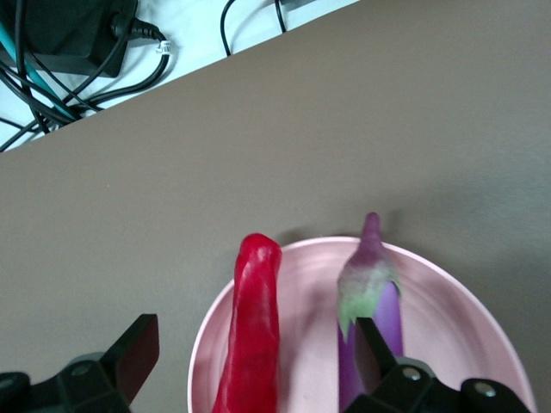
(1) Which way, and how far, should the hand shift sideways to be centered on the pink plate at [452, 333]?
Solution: Right by 116 mm
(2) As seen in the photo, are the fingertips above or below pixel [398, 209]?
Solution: Below
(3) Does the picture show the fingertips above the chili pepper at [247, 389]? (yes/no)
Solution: Yes
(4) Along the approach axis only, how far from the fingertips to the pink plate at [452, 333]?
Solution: 35 mm
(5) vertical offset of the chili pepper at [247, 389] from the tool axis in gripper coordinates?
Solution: Down by 38 mm
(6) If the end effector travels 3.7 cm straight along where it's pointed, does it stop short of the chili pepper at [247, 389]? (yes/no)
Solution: No
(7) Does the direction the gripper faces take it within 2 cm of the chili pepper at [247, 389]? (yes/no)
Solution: No
